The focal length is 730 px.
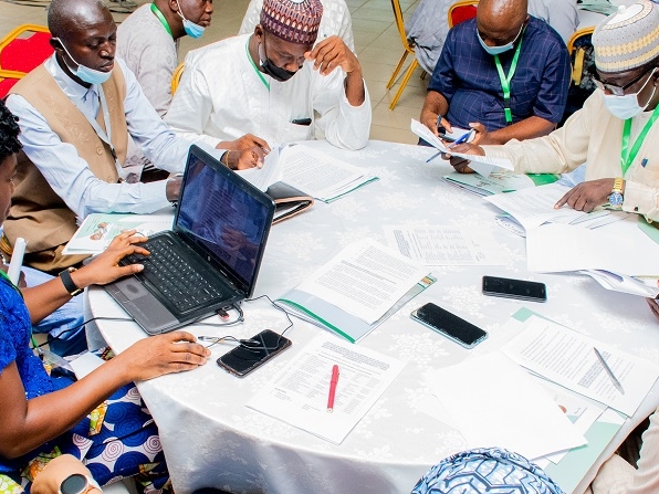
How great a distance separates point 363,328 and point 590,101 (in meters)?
1.64

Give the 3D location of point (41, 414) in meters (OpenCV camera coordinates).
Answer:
(-0.66, 0.38, 1.66)

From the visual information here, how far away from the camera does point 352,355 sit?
1.80 metres

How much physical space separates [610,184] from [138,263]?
61.8 inches

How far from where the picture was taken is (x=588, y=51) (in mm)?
4448

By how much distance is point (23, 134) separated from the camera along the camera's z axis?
99.2 inches

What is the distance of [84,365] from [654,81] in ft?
6.96

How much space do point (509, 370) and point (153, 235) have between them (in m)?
1.13

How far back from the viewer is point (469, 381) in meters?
1.72

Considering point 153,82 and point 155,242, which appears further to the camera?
point 153,82

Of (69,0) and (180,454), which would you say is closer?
(180,454)

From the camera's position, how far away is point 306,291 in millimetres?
1988

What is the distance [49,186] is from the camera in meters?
2.67

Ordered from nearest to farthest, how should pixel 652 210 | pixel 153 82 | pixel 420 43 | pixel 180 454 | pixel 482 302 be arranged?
pixel 180 454 < pixel 482 302 < pixel 652 210 < pixel 153 82 < pixel 420 43

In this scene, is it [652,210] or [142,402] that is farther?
[652,210]

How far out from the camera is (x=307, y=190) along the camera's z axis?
2.59m

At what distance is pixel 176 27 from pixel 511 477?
3252mm

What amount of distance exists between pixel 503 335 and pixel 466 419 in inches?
13.9

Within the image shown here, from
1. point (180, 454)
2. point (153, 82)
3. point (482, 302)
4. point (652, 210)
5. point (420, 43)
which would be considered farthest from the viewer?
point (420, 43)

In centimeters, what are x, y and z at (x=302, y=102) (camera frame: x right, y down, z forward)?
(-12, -63, 326)

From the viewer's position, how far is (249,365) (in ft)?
5.71

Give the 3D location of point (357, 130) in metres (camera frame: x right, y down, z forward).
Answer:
(0.11, -0.46, 2.95)

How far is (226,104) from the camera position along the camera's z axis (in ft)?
10.4
